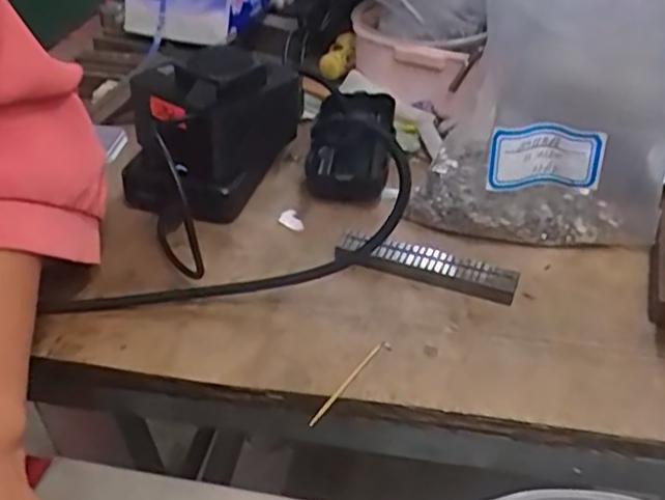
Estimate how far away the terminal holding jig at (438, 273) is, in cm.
37.6
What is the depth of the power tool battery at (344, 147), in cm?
45.9
